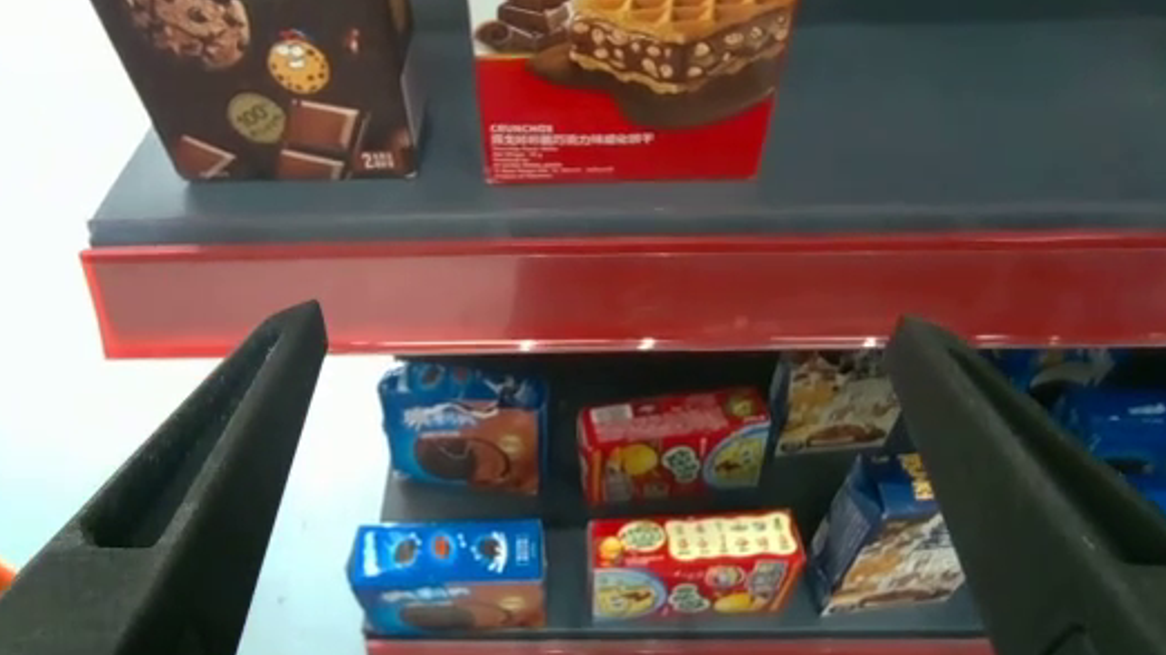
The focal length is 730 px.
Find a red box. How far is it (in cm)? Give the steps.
Pixel: (704, 564)
Edge pixels: (593, 571), (803, 559)
Size in the image = √((803 − 593)² + (571 − 559)²) = 210 px
Physical size ≈ 14.7 cm
Distance = focal length × physical size ÷ size in the image = 730 × 14.7 ÷ 210 = 51.1 cm
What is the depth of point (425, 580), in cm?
50.0
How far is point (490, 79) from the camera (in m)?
0.22
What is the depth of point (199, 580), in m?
0.08
